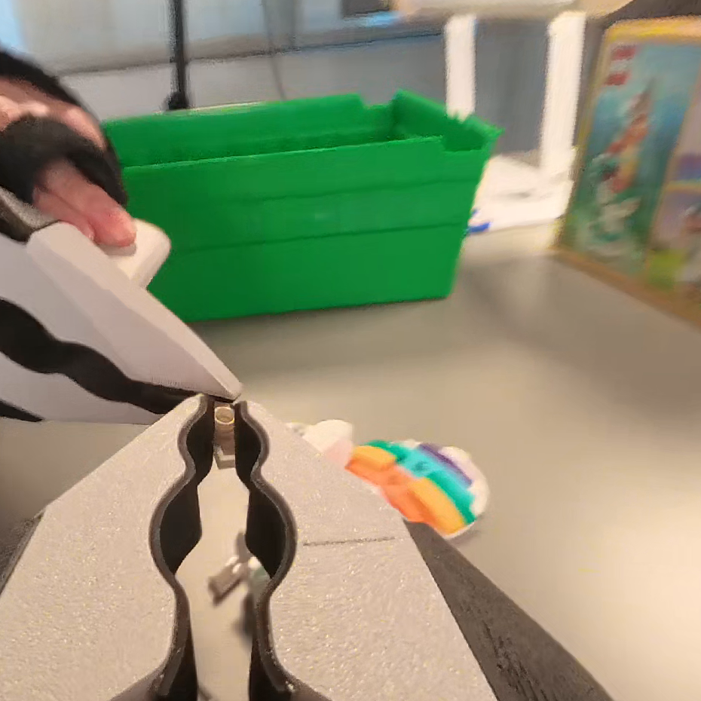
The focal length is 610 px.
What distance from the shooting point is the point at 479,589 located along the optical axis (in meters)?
0.08

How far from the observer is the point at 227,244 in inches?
15.40

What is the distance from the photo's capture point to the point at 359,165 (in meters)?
0.39

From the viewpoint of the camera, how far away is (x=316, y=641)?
0.07 metres

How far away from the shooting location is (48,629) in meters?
0.07
